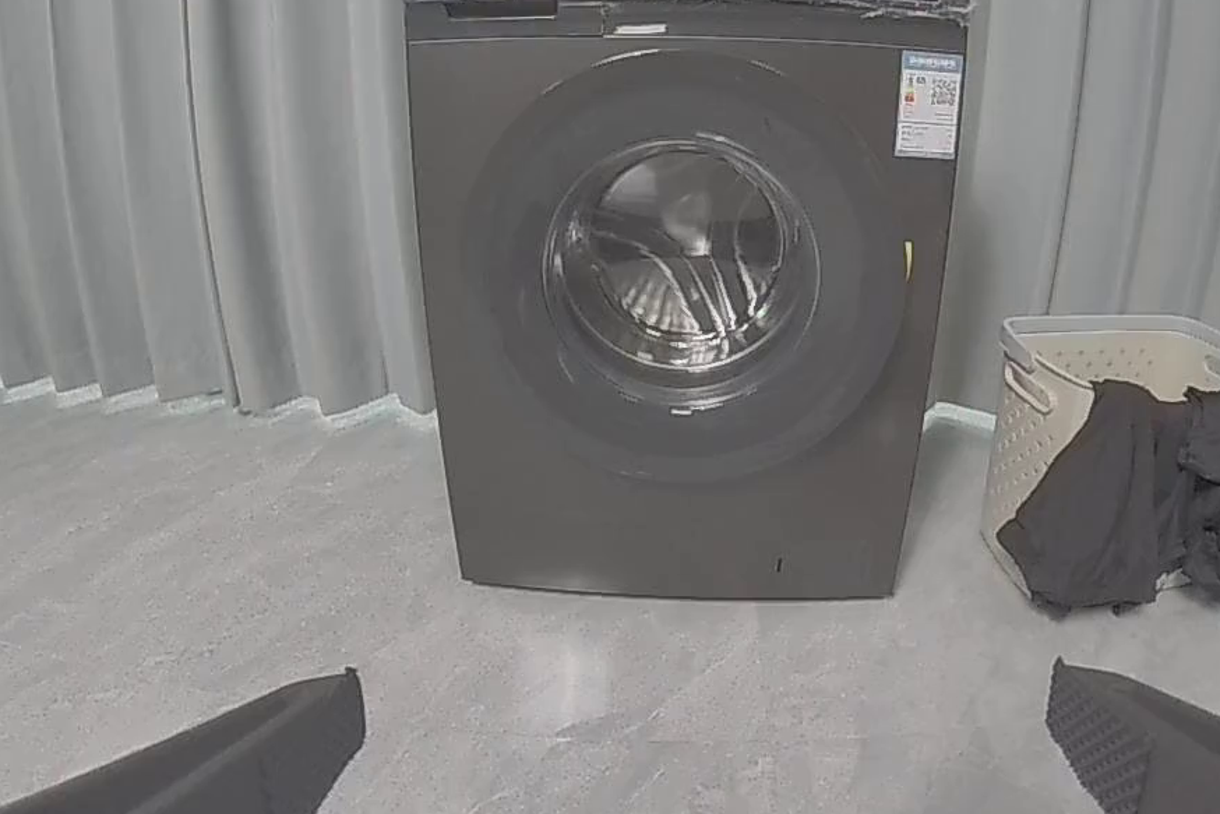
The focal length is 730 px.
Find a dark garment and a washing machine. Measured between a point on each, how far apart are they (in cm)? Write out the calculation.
Dark garment: at (1160, 485), depth ≈ 80.0 cm
Washing machine: at (686, 134), depth ≈ 74.0 cm
Difference in the image plane ≈ 71.7 cm
Depth difference = 80.0 − 74.0 = 6.0 cm
Distance = √(difference in the image plane² + depth difference²) = √(71.7² + 6.0²) = 72.0 cm
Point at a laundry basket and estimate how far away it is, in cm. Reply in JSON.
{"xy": [1160, 351], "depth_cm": 105.0}
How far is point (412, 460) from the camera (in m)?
1.279
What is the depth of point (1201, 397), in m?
0.809
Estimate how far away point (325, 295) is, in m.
1.343
